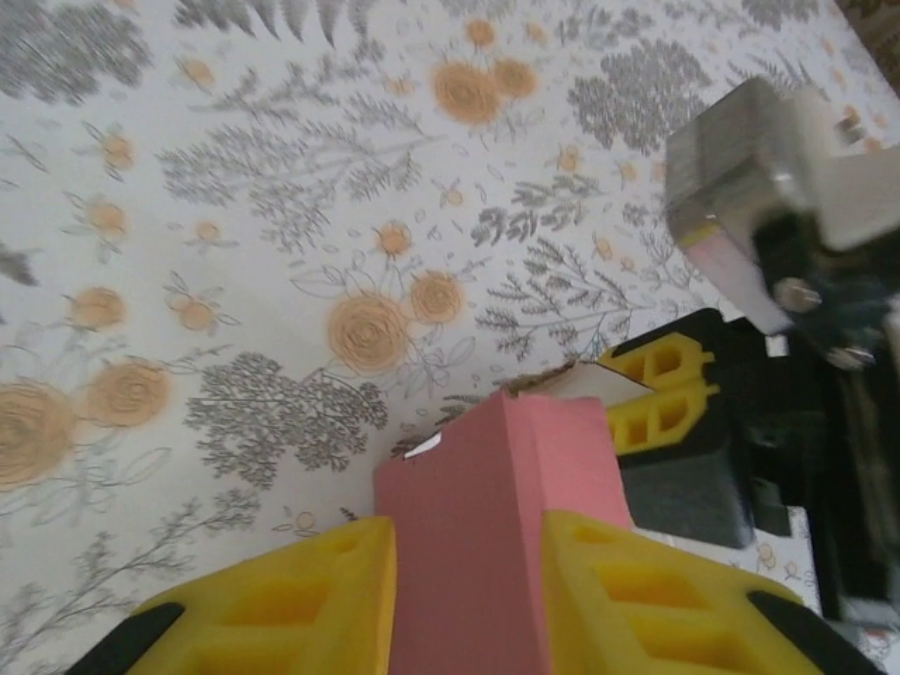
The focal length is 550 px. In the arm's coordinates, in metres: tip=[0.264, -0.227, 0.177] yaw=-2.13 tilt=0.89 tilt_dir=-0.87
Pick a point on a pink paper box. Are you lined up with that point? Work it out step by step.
Pink paper box: pixel (467, 499)
Spot straight below the gripper: (330, 551)
Error right in the picture ≈ 0.022 m
Error up in the picture ≈ 0.012 m
Picture right, in the arm's axes = (cos(yaw), sin(yaw)) = (cos(-2.13), sin(-2.13)) = (-0.531, -0.848)
Picture up, in the arm's axes = (-sin(yaw), cos(yaw)) = (0.848, -0.531)
Move = error right × picture right + error up × picture up = 0.022 × (-0.531, -0.848) + 0.012 × (0.848, -0.531) = (-0.002, -0.025) m
New position = tip + move = (0.264, -0.227) + (-0.002, -0.025) = (0.262, -0.252) m
Distance to move = √((-0.002)² + (-0.025)²) = 0.025 m
Lined up (within 0.02 m)? 0.025 ≥ 0.02, so no
